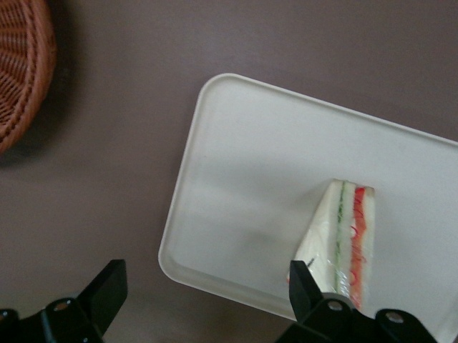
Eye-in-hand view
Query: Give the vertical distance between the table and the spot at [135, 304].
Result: ~0.0 cm
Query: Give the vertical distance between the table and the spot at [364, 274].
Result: ~9.8 cm
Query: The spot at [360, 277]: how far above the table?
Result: ~10.1 cm
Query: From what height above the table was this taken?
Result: ~31.7 cm
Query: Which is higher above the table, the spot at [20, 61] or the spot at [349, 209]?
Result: the spot at [349, 209]
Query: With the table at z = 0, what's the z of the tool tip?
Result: ~17.2 cm
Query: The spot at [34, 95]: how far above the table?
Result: ~5.2 cm
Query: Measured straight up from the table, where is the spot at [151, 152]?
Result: ~0.0 cm
